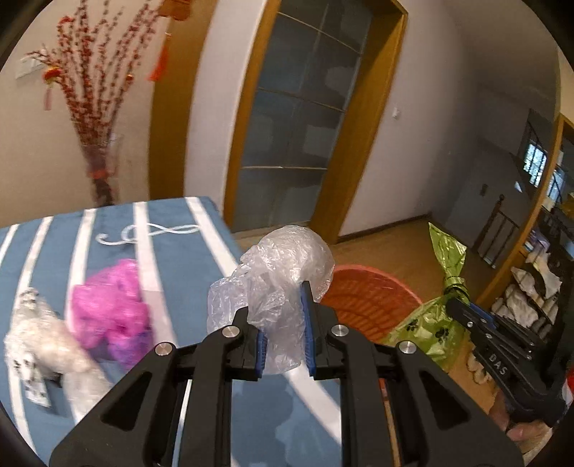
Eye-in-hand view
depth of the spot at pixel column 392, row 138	155.9 centimeters
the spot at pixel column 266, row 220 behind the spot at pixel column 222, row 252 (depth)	136.4 centimeters
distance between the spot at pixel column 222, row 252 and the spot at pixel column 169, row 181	63.5 centimeters
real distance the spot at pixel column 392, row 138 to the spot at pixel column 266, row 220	125.0 centimeters
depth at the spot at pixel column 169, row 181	81.7 centimeters
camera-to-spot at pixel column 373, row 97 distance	125.5 centimeters
